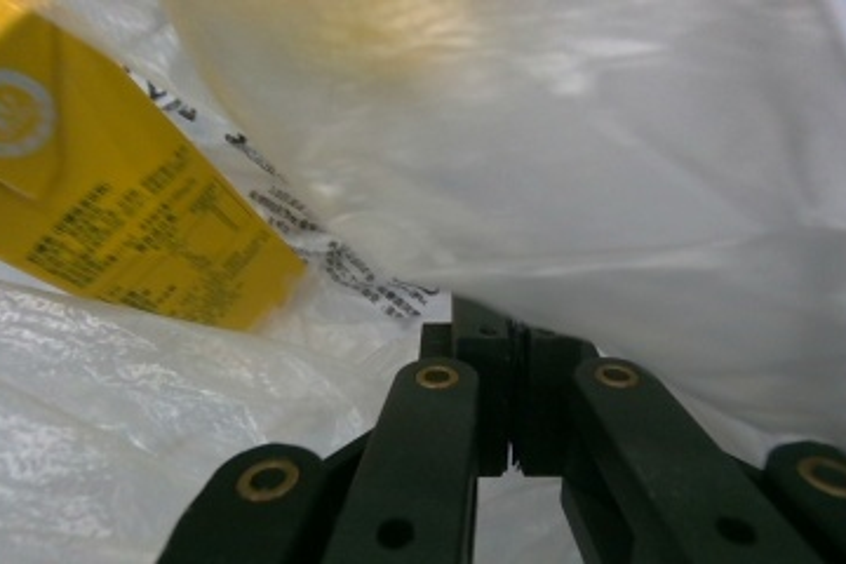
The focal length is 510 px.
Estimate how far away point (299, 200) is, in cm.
18.3
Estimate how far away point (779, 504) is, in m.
0.055
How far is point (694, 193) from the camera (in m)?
0.174
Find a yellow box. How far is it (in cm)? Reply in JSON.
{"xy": [106, 207], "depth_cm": 10.5}
